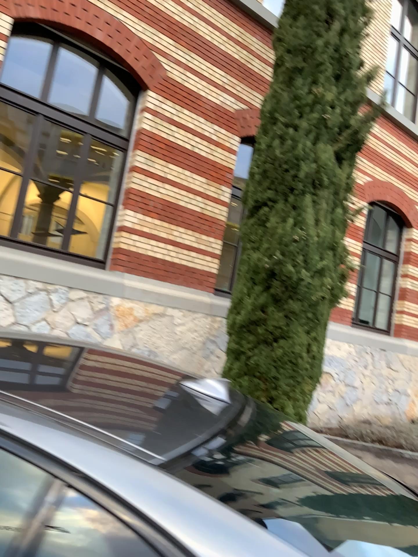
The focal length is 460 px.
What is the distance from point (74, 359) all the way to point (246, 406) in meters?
0.52

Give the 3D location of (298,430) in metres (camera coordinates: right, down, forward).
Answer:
(0.29, 0.50, 1.47)

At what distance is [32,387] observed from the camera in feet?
3.44

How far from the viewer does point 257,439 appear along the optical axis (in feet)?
4.05

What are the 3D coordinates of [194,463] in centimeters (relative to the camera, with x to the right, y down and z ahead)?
(-3, 39, 94)

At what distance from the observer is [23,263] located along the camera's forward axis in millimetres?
4996

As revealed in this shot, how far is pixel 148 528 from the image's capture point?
30.5 inches

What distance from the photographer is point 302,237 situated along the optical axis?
16.3 feet

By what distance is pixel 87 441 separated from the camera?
0.89 metres

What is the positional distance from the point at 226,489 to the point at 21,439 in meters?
0.40

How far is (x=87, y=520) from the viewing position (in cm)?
78

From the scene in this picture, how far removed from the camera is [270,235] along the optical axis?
16.4 feet

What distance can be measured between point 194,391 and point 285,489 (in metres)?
0.36

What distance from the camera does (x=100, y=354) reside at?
138cm

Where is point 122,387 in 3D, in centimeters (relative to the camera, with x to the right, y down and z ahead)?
(-22, 29, 118)
